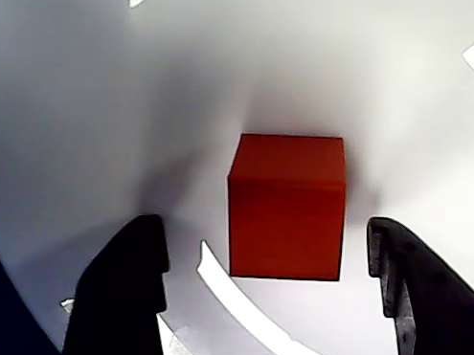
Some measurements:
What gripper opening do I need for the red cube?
2.0 cm.
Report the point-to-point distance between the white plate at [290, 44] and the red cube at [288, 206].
3.0 cm.
